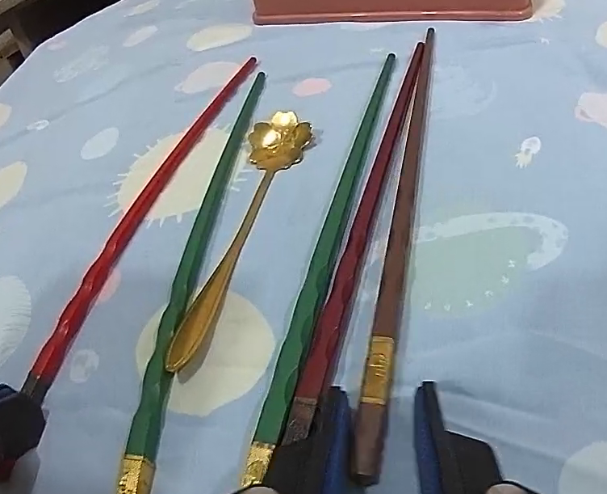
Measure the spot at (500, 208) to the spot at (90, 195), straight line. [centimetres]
18.0
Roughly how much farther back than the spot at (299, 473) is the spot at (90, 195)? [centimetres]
13.5
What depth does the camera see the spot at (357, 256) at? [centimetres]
15.9
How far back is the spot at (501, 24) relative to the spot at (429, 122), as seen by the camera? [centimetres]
5.3
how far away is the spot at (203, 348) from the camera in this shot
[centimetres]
15.1
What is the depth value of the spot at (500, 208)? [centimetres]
16.0
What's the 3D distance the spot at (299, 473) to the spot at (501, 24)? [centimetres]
26.3
